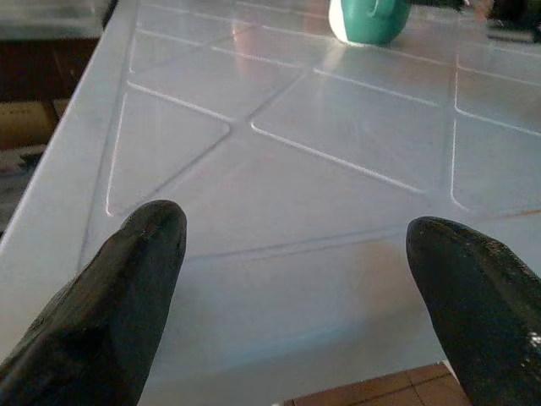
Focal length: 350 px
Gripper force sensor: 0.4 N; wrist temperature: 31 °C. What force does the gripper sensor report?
The gripper force sensor reports 0.4 N.
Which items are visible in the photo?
The photo shows a green and white cup or mug, a pale tabletop, two dark gripper fingers, part of a tiled floor, and some dark objects at the upper right.
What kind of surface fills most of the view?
It is a pale, smooth tabletop with a pattern of raised lines.
The mug at 369,19 closer than 18 inches to the lens? Return a boolean.
True
I need to know which of pixel 26,35 and pixel 352,226 is farther from the camera.
pixel 26,35
For this photo, is pixel 203,288 or pixel 108,92 closer to the camera?
pixel 203,288
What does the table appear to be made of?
Molded plastic
